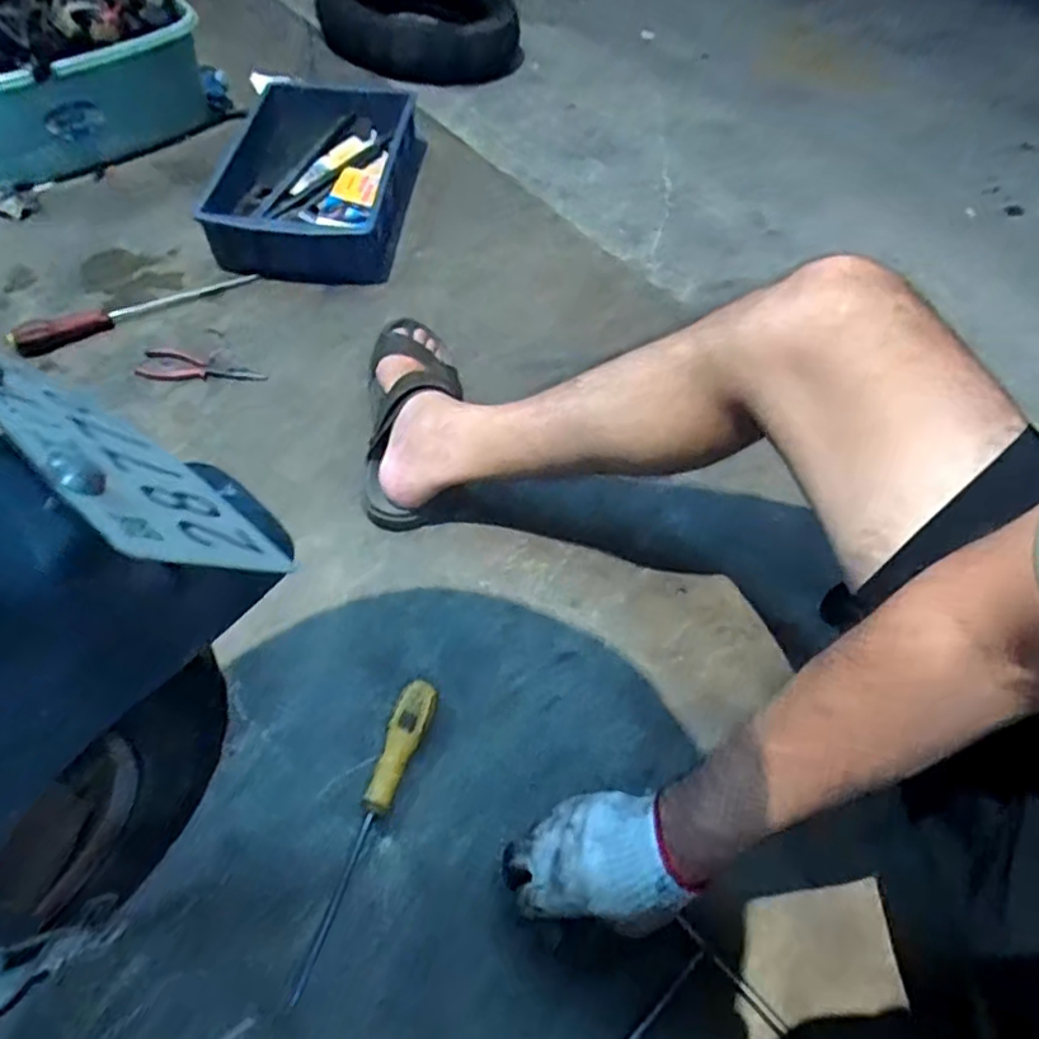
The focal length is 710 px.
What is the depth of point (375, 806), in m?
0.556
